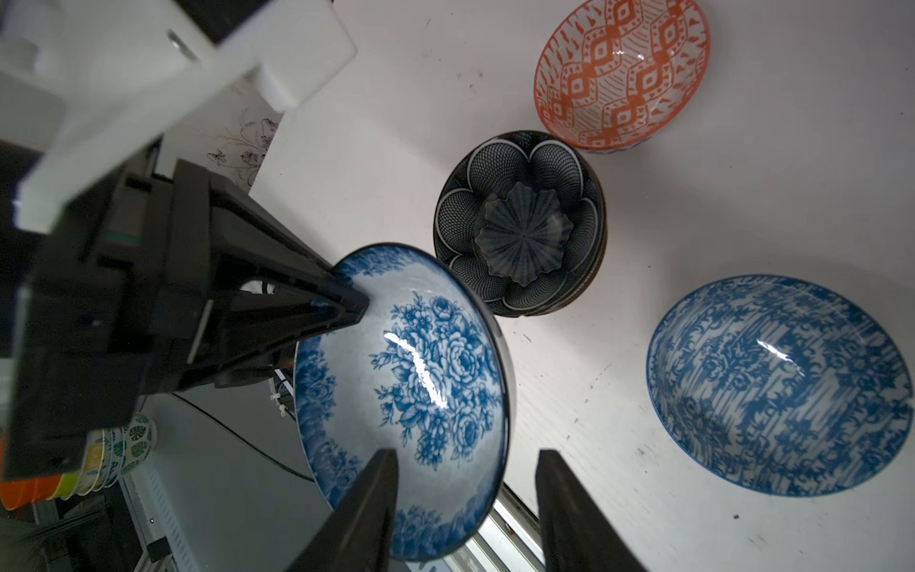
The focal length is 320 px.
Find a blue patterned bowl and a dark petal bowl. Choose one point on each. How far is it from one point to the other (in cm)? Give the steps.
Blue patterned bowl: at (777, 387), depth ≈ 21.6 cm
Dark petal bowl: at (520, 222), depth ≈ 25.1 cm
Gap across the image ≈ 19.9 cm
Depth gap = 25.1 - 21.6 = 3.5 cm
Distance = √(gap across the image² + depth gap²) = √(19.9² + 3.5²) = 20.2 cm
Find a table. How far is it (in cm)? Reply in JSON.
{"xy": [742, 208], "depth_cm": 24.1}
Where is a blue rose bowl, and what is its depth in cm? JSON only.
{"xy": [420, 377], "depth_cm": 17.8}
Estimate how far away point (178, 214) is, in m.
0.093
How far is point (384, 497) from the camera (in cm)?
8.3
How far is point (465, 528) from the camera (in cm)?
13.0
